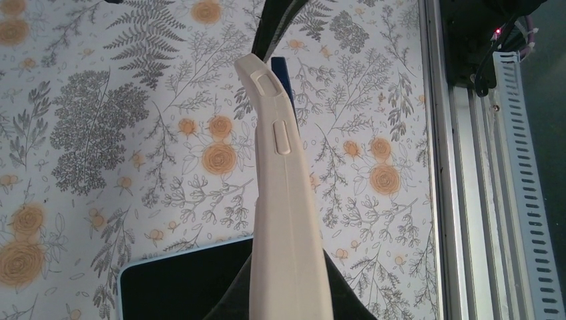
* **pixel (436,111) depth:** 40 centimeters
* **pixel (90,154)-pixel (548,135) closer to camera:** pixel (90,154)
* **pixel (69,203)-to-pixel (512,34) depth gap:** 15 centimeters
* **depth at pixel (120,258):** 29 centimeters
* **measured depth of pixel (456,78):** 41 centimeters
* **dist pixel (69,203) to pixel (548,135):** 61 centimeters
